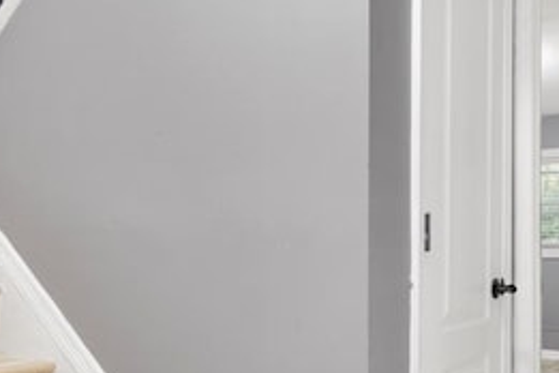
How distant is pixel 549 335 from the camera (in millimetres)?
5916

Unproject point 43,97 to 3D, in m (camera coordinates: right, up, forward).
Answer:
(-0.59, 0.22, 1.86)

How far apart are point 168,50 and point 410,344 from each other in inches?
34.5

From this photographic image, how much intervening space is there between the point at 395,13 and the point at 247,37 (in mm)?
322

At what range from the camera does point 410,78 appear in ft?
4.62

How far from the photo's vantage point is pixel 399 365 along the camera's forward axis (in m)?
1.30

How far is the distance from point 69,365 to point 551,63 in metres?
3.98

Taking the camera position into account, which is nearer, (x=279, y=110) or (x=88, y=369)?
(x=279, y=110)

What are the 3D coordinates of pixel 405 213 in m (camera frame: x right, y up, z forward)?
(0.28, -0.06, 1.37)

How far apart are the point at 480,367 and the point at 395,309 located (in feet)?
2.19

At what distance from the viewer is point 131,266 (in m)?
1.59

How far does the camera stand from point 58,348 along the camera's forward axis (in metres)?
1.70

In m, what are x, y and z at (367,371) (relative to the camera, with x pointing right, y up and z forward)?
(0.17, -0.36, 1.19)

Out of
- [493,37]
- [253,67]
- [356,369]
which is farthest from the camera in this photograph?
[493,37]

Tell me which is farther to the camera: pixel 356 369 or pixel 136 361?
pixel 136 361

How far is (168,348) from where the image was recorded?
1.49 m

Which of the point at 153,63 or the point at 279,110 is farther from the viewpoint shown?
the point at 153,63

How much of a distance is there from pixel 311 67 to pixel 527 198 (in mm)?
1098

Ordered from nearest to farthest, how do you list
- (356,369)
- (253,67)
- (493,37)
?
(356,369) → (253,67) → (493,37)

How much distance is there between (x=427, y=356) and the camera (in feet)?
4.75

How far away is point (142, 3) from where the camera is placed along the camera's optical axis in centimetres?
164

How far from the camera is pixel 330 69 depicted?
4.26 ft

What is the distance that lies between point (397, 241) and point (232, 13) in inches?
24.1
